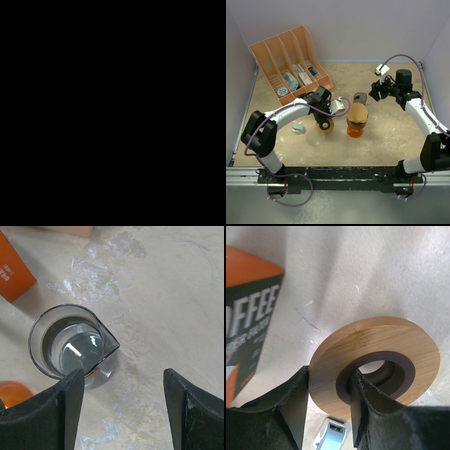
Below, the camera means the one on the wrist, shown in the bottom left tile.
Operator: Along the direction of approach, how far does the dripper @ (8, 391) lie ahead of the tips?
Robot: 4.9cm
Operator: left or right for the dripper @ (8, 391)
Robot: Left
